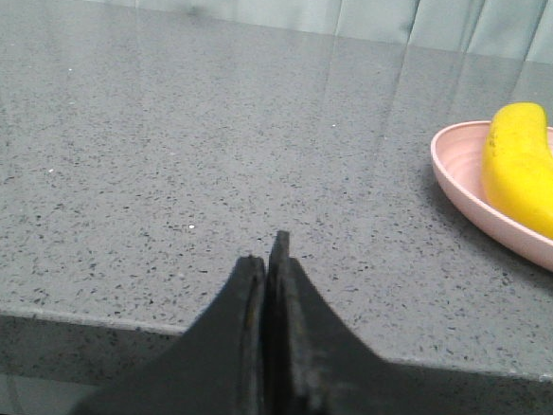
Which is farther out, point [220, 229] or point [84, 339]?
The more distant is point [220, 229].
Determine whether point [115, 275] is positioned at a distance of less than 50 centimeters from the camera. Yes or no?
Yes
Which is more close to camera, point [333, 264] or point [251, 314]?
Pretty sure it's point [251, 314].
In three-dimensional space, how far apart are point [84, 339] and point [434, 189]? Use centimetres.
Looks like 23.2 centimeters.
